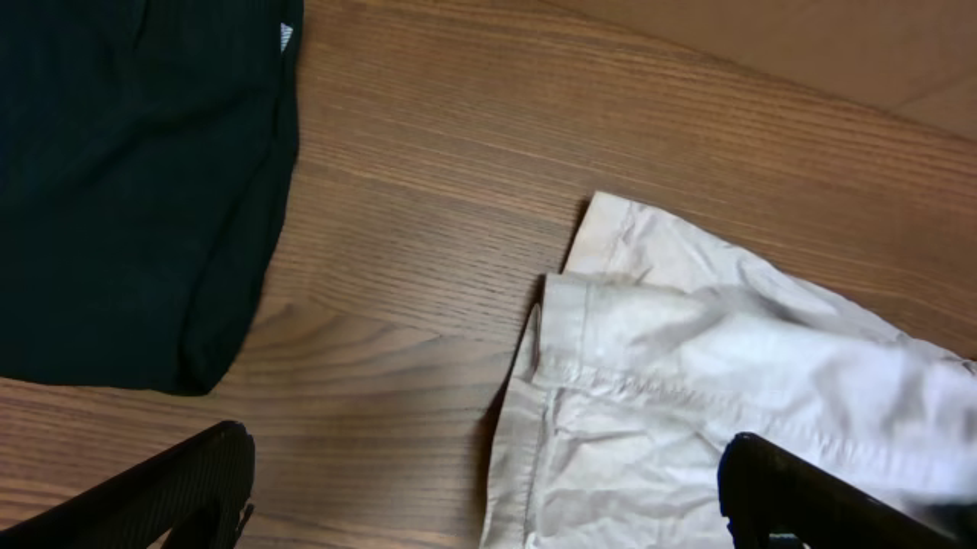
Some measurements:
If the beige cloth at (687, 348) were picked up and set down at the black garment at (150, 116), which way would it have moved across the image: left or right? Format: JSON
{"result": "left"}
In screen terms, is the black garment at (150, 116) up or down from the beige cloth at (687, 348)? Format: JSON
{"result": "up"}
Say the robot moves its gripper 29 cm forward in the direction it's pointing. Would the fingertips end up past where they'd be level with the beige cloth at (687, 348)? Format: JSON
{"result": true}
